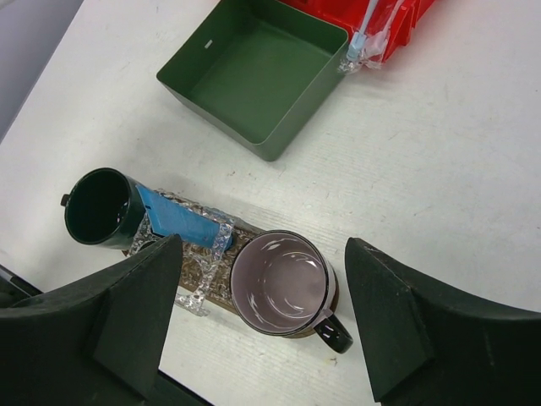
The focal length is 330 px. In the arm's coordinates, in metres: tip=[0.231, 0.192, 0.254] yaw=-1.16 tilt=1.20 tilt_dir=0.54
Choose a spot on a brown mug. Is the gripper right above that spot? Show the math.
Brown mug: pixel (282, 281)
Going straight down, the gripper lands at: (326, 281)
Gap right in the image ≈ -0.048 m
Gap up in the image ≈ 0.001 m
Image right, in the arm's axes = (cos(yaw), sin(yaw)) = (cos(-1.16), sin(-1.16)) = (0.399, -0.917)
Image up, in the arm's axes = (-sin(yaw), cos(yaw)) = (0.917, 0.399)
Move = gap right × image right + gap up × image up = -0.048 × (0.399, -0.917) + 0.001 × (0.917, 0.399) = (-0.018, 0.044) m
Target = tip + move = (0.231, 0.192) + (-0.018, 0.044) = (0.213, 0.236) m
Distance to move = √((-0.018)² + 0.044²) = 0.048 m
Lined up (within 0.02 m)? 0.048 ≥ 0.02, so no
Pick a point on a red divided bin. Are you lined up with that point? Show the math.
Red divided bin: pixel (342, 13)
Going straight down, the gripper lands at: (326, 281)
Gap right in the image ≈ 0.039 m
Gap up in the image ≈ 0.364 m
Image right, in the arm's axes = (cos(yaw), sin(yaw)) = (cos(-1.16), sin(-1.16)) = (0.399, -0.917)
Image up, in the arm's axes = (-sin(yaw), cos(yaw)) = (0.917, 0.399)
Move = gap right × image right + gap up × image up = 0.039 × (0.399, -0.917) + 0.364 × (0.917, 0.399) = (0.349, 0.109) m
Target = tip + move = (0.231, 0.192) + (0.349, 0.109) = (0.580, 0.301) m
Distance to move = √(0.349² + 0.109²) = 0.366 m
Lined up (within 0.02 m)? 0.366 ≥ 0.02, so no
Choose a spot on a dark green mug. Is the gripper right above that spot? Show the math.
Dark green mug: pixel (104, 213)
Going straight down, the gripper lands at: (326, 281)
Gap right in the image ≈ -0.274 m
Gap up in the image ≈ 0.085 m
Image right, in the arm's axes = (cos(yaw), sin(yaw)) = (cos(-1.16), sin(-1.16)) = (0.399, -0.917)
Image up, in the arm's axes = (-sin(yaw), cos(yaw)) = (0.917, 0.399)
Move = gap right × image right + gap up × image up = -0.274 × (0.399, -0.917) + 0.085 × (0.917, 0.399) = (-0.031, 0.285) m
Target = tip + move = (0.231, 0.192) + (-0.031, 0.285) = (0.200, 0.477) m
Distance to move = √((-0.031)² + 0.285²) = 0.287 m
Lined up (within 0.02 m)? 0.287 ≥ 0.02, so no
